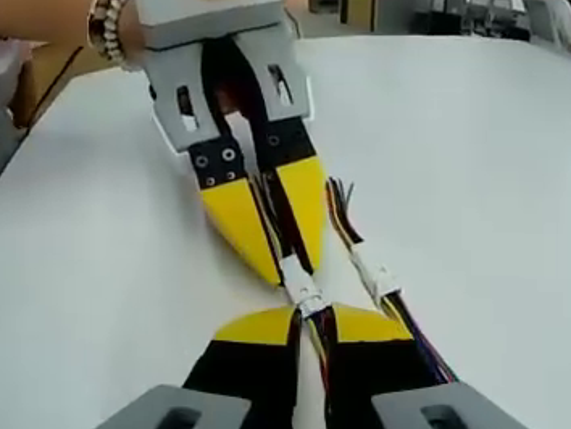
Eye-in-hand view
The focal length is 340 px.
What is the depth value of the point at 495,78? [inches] 16.2 inches
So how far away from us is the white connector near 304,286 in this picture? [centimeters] 14.0 centimeters
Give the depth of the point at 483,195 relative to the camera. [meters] 0.198 meters
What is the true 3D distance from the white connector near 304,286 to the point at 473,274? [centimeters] 8.5 centimeters
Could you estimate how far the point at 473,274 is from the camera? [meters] 0.150 meters
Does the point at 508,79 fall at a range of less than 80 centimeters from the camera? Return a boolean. True
